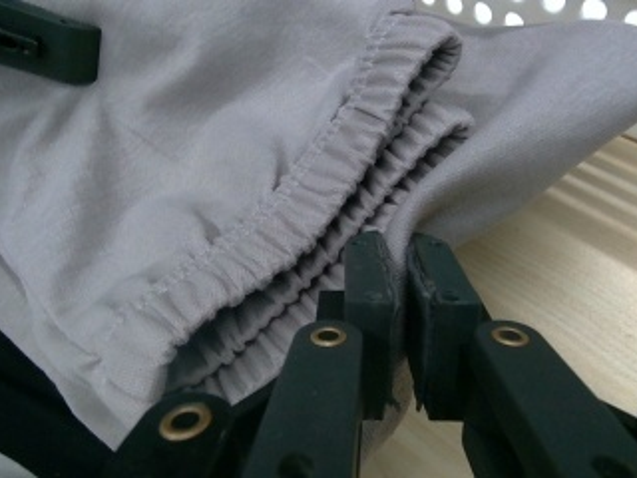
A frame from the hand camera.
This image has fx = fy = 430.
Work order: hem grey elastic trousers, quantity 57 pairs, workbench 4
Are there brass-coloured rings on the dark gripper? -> Yes, the gripper has brass-coloured rings on it.
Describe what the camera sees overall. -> A piece of grey clothing with a gathered, elastic-looking edge fills much of the view. A dark gripper is at the bottom, holding a fold of the cloth. Behind it are a pale, wood-look surface and a light-coloured panel with round holes.
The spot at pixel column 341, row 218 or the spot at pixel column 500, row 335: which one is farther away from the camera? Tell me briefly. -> The spot at pixel column 341, row 218 is further.
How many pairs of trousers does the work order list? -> 57 pairs
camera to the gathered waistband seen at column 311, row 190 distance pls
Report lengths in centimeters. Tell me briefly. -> Approximately 10.0 centimetres.
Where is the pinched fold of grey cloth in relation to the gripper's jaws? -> Between the two jaws
